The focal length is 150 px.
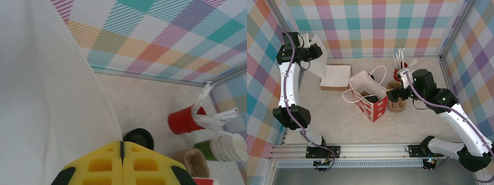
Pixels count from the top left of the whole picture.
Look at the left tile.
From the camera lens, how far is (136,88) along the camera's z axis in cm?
61.5

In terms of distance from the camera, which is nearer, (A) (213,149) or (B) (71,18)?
(B) (71,18)

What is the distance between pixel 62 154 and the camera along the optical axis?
13.07 inches

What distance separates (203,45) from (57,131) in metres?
0.565

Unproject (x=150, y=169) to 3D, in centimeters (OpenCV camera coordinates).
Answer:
(1.4, 3.6, 7.2)

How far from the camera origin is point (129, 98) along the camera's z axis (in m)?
0.576

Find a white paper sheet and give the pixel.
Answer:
(46,96)

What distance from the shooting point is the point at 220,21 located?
0.455 metres

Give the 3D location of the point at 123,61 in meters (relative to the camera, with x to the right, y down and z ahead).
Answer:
(0.009, -0.119, 0.571)

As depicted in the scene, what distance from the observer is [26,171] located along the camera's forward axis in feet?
1.038

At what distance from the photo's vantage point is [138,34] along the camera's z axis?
1.489 ft

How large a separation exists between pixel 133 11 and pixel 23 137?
39.4 centimetres

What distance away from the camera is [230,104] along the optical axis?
840mm

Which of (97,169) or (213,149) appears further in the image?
(213,149)

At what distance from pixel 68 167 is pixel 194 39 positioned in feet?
1.879

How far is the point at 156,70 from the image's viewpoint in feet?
2.212

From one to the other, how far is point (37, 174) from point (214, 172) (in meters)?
0.672
